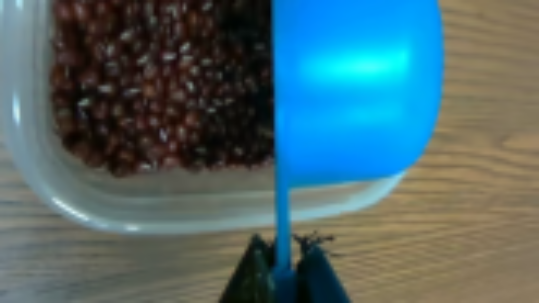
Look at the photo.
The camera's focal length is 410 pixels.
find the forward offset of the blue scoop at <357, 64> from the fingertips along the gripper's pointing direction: 21 millimeters
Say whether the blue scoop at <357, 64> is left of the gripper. nope
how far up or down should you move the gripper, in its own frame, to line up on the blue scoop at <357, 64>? up 41 millimeters
